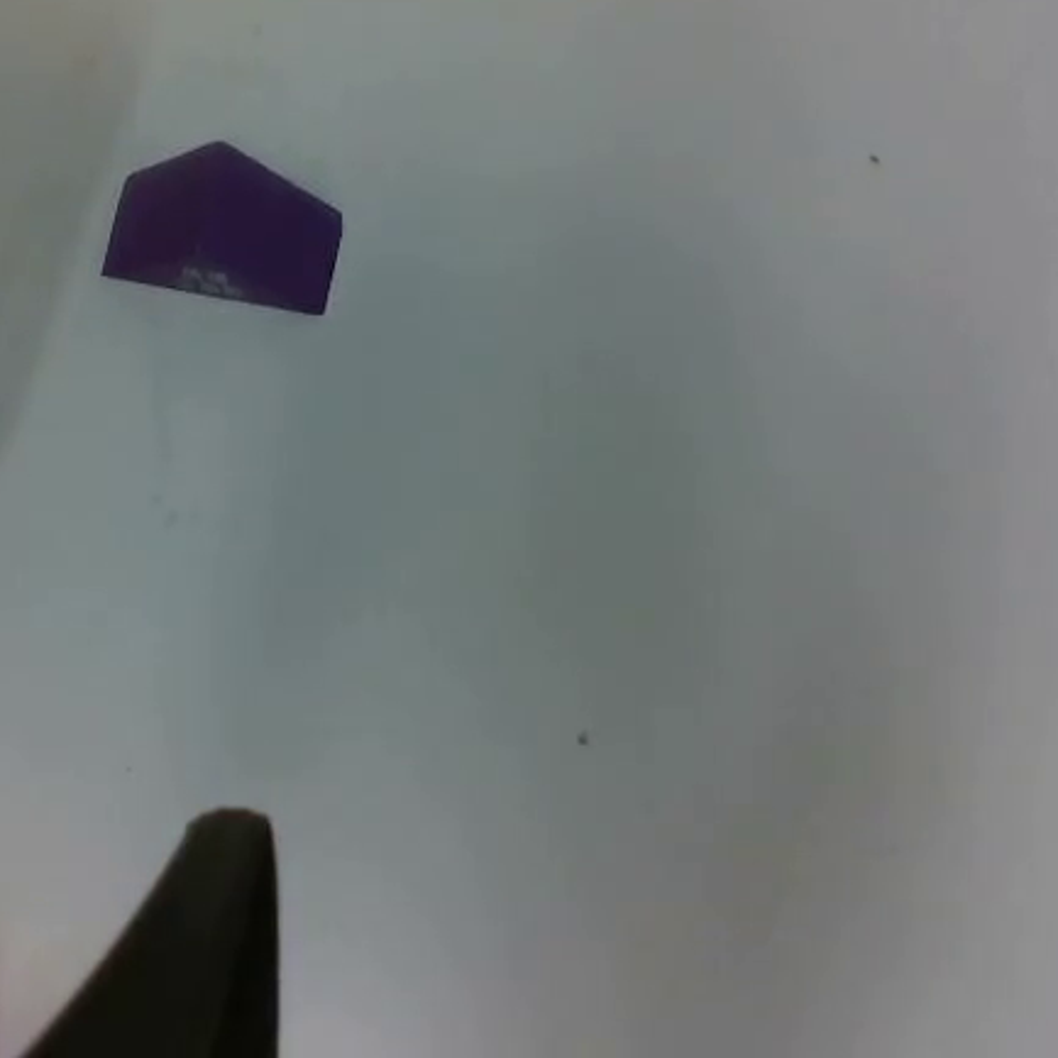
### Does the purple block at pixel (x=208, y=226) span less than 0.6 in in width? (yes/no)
No

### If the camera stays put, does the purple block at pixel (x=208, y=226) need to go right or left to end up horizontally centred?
Right

